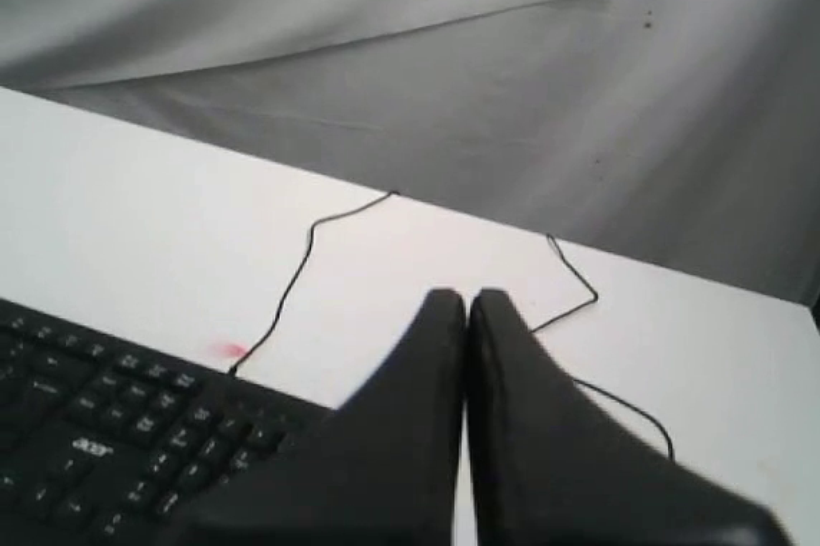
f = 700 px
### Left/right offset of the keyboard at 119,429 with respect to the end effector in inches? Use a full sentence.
Seen from the wrist camera, the keyboard at 119,429 is offset from the fingertips by 7.5 in to the left.

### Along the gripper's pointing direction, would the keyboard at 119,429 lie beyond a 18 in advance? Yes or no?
no

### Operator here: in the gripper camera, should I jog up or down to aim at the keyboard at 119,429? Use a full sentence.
In the wrist camera image, pointing straight at the keyboard at 119,429 requires the gripper to move down.

